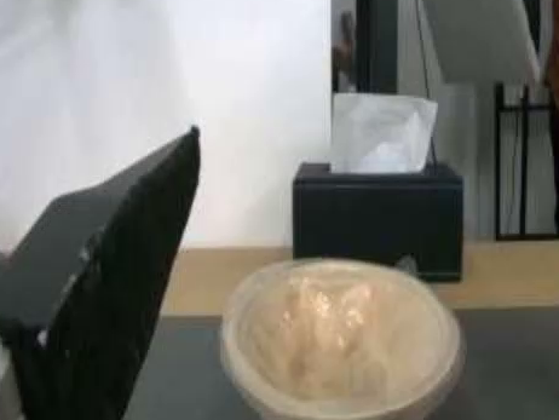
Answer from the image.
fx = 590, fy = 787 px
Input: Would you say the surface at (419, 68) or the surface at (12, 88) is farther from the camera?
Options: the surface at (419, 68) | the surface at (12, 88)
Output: the surface at (419, 68)
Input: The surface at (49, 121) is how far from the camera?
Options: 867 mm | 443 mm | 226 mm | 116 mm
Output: 867 mm
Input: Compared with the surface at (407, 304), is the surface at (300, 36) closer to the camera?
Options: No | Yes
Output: No
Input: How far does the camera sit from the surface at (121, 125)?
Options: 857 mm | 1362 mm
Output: 857 mm
